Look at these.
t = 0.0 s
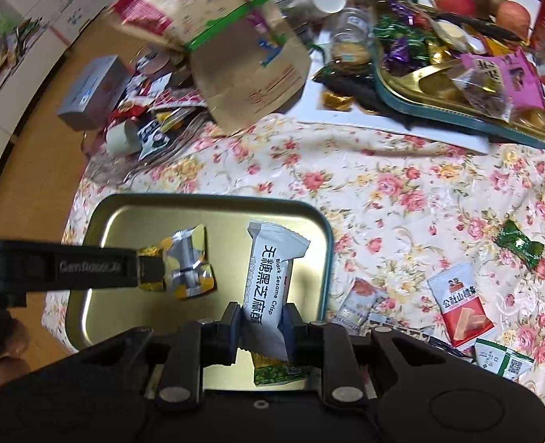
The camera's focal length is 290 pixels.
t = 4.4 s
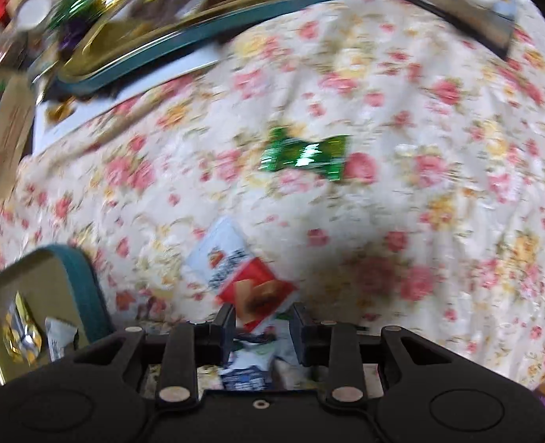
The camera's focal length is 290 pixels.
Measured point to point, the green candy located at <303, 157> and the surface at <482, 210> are 137 mm apart.
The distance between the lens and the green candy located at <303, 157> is 196 mm.
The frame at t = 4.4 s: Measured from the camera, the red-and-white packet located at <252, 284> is 190 mm away.
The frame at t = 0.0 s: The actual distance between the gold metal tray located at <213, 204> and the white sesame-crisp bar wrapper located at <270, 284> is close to 195 mm.
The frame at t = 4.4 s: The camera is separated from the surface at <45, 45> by 211 mm.
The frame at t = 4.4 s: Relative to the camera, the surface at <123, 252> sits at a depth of 220 mm.
